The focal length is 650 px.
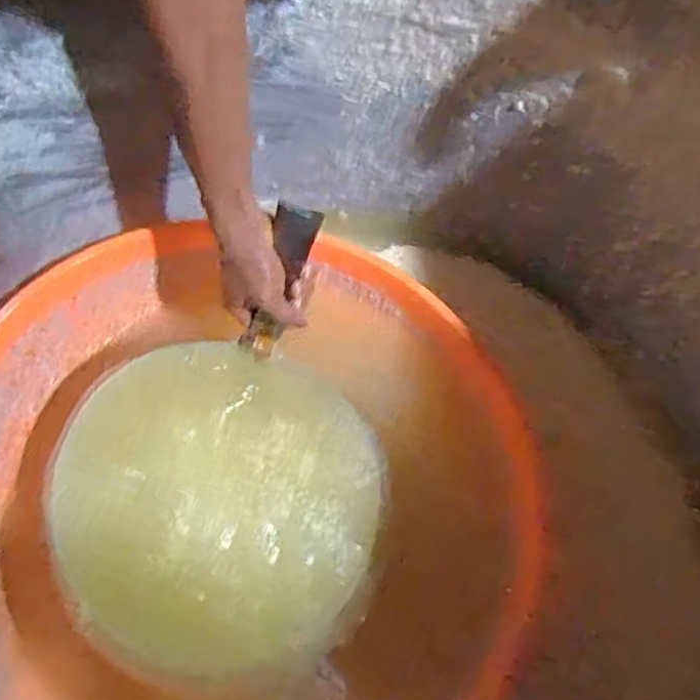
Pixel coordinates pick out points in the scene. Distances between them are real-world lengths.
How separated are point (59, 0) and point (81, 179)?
6.92 inches

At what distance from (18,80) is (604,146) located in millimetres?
515

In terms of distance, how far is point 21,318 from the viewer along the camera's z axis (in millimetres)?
590

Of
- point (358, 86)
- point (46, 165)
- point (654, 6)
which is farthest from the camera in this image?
point (358, 86)

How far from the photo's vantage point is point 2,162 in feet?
1.77

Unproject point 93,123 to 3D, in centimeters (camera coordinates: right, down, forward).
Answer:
(-24.6, -21.7, 58.4)

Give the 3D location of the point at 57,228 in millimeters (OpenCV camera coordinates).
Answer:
(-309, -129, 644)

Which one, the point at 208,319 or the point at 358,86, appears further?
the point at 208,319

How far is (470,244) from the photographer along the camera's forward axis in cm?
78.2

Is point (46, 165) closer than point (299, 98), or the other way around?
point (46, 165)

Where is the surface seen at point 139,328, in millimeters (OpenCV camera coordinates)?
(-249, -26, 736)

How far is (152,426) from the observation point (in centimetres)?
59.0

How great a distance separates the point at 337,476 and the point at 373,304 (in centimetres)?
21.5

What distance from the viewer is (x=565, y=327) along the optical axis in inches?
28.97

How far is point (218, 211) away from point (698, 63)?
1.257 feet

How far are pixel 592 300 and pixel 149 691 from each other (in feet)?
1.89

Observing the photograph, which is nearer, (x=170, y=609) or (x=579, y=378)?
(x=170, y=609)

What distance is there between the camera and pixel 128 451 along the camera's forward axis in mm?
576

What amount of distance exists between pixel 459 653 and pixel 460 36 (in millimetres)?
554

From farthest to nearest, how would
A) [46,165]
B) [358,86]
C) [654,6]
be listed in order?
1. [358,86]
2. [46,165]
3. [654,6]

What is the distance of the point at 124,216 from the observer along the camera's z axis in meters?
0.69

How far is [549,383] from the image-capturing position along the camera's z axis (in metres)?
0.73

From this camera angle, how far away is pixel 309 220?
1.924 ft
